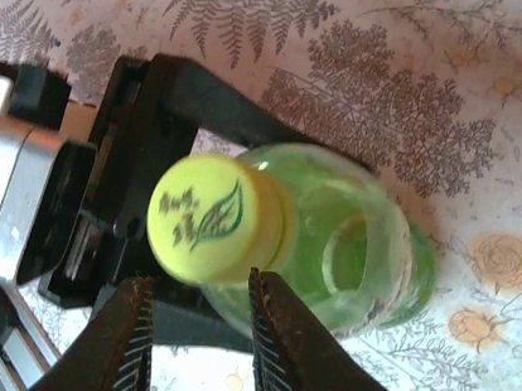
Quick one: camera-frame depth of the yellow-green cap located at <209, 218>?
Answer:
about 4.2 in
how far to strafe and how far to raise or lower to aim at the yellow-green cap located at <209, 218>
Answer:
0.1 in to the right / 0.3 in up
